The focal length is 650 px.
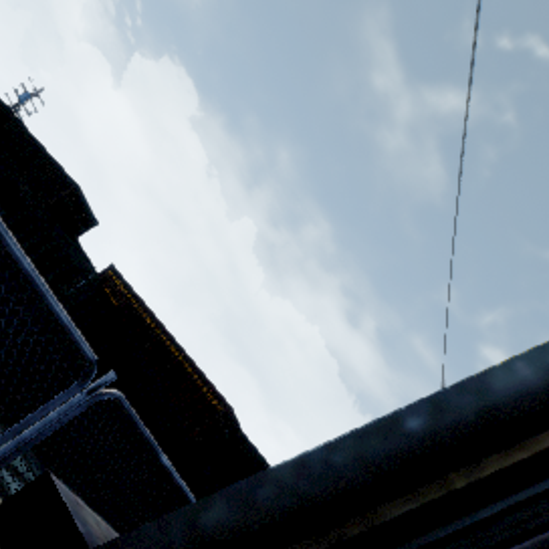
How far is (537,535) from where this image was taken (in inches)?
38.2

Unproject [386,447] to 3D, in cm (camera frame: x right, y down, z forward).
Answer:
(13, 22, 81)

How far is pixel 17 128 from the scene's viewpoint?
108 feet

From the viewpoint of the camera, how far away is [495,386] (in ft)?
2.78

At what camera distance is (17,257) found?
3.30 metres

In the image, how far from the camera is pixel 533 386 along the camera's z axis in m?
0.84

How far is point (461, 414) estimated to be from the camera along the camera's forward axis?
83cm

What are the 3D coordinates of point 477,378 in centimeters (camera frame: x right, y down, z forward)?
(25, 13, 86)

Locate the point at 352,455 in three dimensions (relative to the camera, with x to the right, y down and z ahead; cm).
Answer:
(9, 23, 81)

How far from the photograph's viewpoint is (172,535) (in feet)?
2.53

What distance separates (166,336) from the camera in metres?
32.8

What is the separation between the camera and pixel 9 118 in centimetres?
3355
